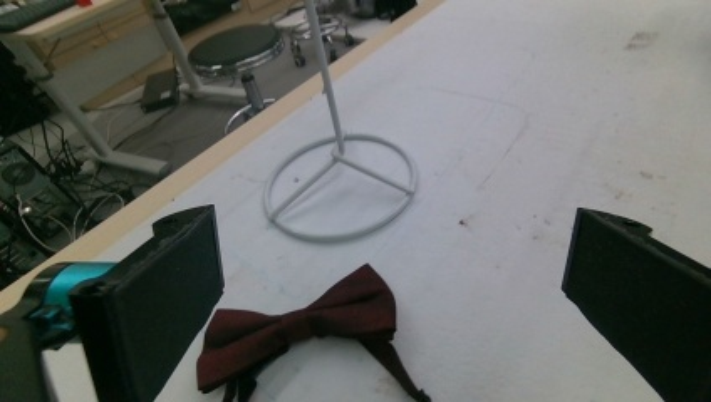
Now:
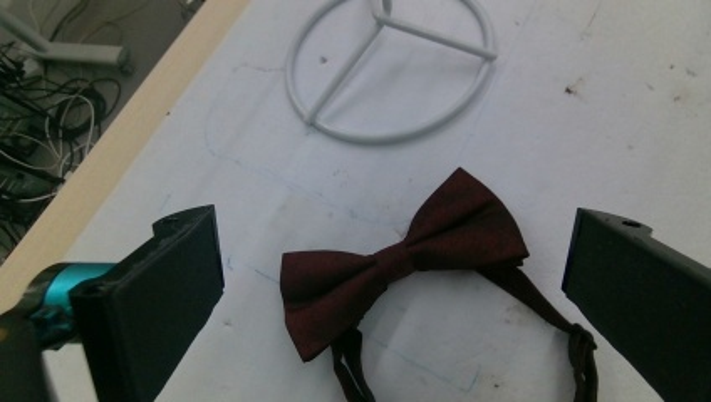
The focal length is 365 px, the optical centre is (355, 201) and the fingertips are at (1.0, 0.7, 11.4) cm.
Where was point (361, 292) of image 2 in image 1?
[262, 341]
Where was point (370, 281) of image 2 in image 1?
[271, 334]
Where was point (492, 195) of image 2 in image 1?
[385, 286]
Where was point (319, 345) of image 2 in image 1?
[216, 378]
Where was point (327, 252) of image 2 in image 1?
[248, 311]
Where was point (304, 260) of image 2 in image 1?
[229, 316]
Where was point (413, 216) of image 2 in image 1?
[322, 294]
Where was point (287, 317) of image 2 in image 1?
[201, 356]
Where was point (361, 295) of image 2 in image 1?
[261, 343]
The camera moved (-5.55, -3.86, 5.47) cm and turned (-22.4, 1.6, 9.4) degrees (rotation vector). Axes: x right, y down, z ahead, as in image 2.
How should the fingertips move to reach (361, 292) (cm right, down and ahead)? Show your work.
Match in image 1: (262, 341)
Lens distortion: small
With the camera's turn undone = (262, 341) rotated by (22.4, -1.6, -9.4) degrees = (270, 206)
Parallax in x = 270 − 361 = -91 px
Pixels from centre = 270 − 355 = -85 px
Depth = (focal length × move right − pixels from centre × move ahead) / parallax = (365 × (-5.55) − (-85) × 5.47) / (-91) = (-2025.75 − (-464.95)) / (-91) = -1560.8 / (-91) = 17.2 cm
Right of the camera = (x − centre x) × depth / focal length = (361 − 355) × 17.2 / 365 = 0.3 cm
Down from the camera = (y − centre y) × depth / focal length = (292 − 201) × 17.2 / 365 = 4.3 cm
From the fingertips = (right, down, depth) − fingertips = (0.3, 4.3, 17.2) − (1.0, 0.7, 11.4) = (-0.7, 3.6, 5.8) cm
Would closing now pinch that exact spot? no
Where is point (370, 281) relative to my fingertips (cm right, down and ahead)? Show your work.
Match in image 1: (271, 334)
Lens distortion: small
With the camera's turn undone = (271, 334) rotated by (22.4, -1.6, -9.4) degrees = (276, 199)
Parallax in x = 276 − 370 = -94 px
Pixels from centre = 276 − 355 = -79 px
Depth = (focal length × move right − pixels from centre × move ahead) / parallax = (365 × (-5.55) − (-79) × 5.47) / (-94) = (-2025.75 − (-432.13)) / (-94) = -1593.62 / (-94) = 17.0 cm
Right of the camera = (x − centre x) × depth / focal length = (370 − 355) × 17.0 / 365 = 0.7 cm
Down from the camera = (y − centre y) × depth / focal length = (281 − 201) × 17.0 / 365 = 3.7 cm
From the fingertips = (right, down, depth) − fingertips = (0.7, 3.7, 17.0) − (1.0, 0.7, 11.4) = (-0.3, 3.0, 5.6) cm
Would closing now pinch that exact spot? no
